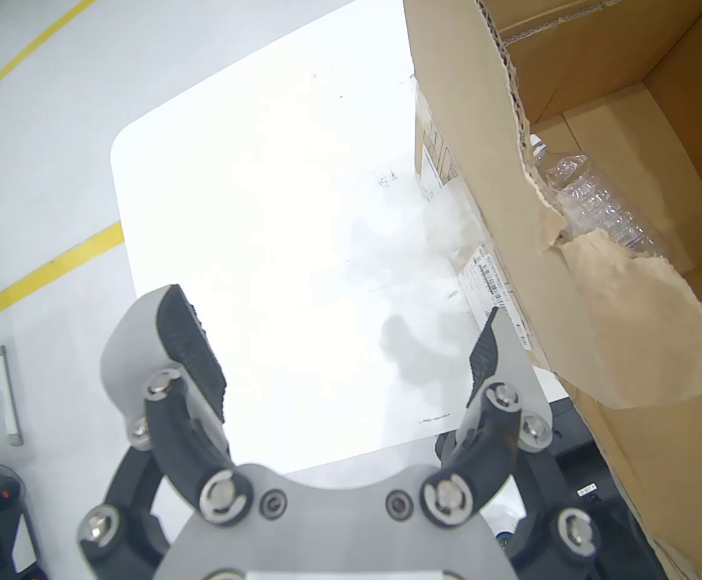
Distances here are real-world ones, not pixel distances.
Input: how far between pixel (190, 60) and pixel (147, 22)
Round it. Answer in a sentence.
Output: That's roughly 40 centimetres.
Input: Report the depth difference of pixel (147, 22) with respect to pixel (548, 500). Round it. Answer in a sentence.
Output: Pixel (147, 22) is 121 centimetres farther back.
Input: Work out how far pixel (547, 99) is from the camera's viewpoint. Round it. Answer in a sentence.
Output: It's 31 centimetres away.
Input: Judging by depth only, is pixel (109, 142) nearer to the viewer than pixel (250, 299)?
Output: No
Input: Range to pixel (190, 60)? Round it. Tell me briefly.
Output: 120 centimetres from the camera.
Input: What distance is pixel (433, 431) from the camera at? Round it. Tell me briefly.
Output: About 35 centimetres.
